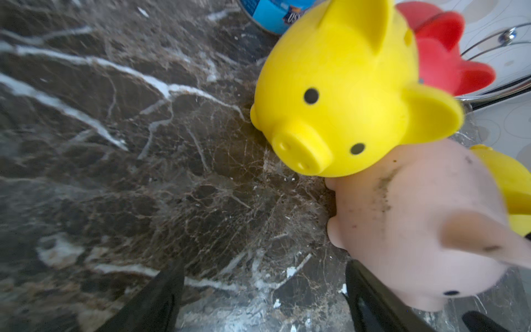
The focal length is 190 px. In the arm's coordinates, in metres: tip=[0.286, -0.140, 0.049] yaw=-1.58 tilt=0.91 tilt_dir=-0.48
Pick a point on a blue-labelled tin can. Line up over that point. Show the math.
Blue-labelled tin can: pixel (273, 14)
Where the gripper would land: (234, 260)
Error right in the picture: about 0.020 m
Error up in the picture: about 0.202 m
Picture right, in the arm's axes = (cos(yaw), sin(yaw)) = (cos(-1.58), sin(-1.58)) = (-0.009, -1.000)
Picture up, in the arm's axes = (-sin(yaw), cos(yaw)) = (1.000, -0.009)
Move = error right * picture right + error up * picture up = 0.020 * (-0.009, -1.000) + 0.202 * (1.000, -0.009) = (0.202, -0.022) m
Goal = tip + move = (0.286, -0.140) + (0.202, -0.022) = (0.488, -0.162) m
Length of the move = sqrt(0.202^2 + (-0.022)^2) = 0.203 m
Lined up before the move (within 0.02 m)? 0.203 >= 0.02, so no
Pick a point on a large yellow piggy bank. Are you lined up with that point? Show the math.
Large yellow piggy bank: pixel (343, 103)
Where the gripper would land: (234, 260)
Error right in the picture: about 0.018 m
Error up in the picture: about 0.072 m
Picture right, in the arm's axes = (cos(yaw), sin(yaw)) = (cos(-1.58), sin(-1.58)) = (-0.009, -1.000)
Picture up, in the arm's axes = (-sin(yaw), cos(yaw)) = (1.000, -0.009)
Move = error right * picture right + error up * picture up = 0.018 * (-0.009, -1.000) + 0.072 * (1.000, -0.009) = (0.072, -0.019) m
Goal = tip + move = (0.286, -0.140) + (0.072, -0.019) = (0.358, -0.159) m
Length of the move = sqrt(0.072^2 + (-0.019)^2) = 0.074 m
Lined up (within 0.02 m)? 0.074 >= 0.02, so no
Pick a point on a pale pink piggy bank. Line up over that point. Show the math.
Pale pink piggy bank: pixel (419, 222)
Where the gripper would land: (234, 260)
Error right in the picture: about 0.084 m
Error up in the picture: about 0.022 m
Picture right, in the arm's axes = (cos(yaw), sin(yaw)) = (cos(-1.58), sin(-1.58)) = (-0.009, -1.000)
Picture up, in the arm's axes = (-sin(yaw), cos(yaw)) = (1.000, -0.009)
Move = error right * picture right + error up * picture up = 0.084 * (-0.009, -1.000) + 0.022 * (1.000, -0.009) = (0.021, -0.084) m
Goal = tip + move = (0.286, -0.140) + (0.021, -0.084) = (0.307, -0.224) m
Length of the move = sqrt(0.021^2 + (-0.084)^2) = 0.087 m
Lined up before the move (within 0.02 m)? 0.087 >= 0.02, so no
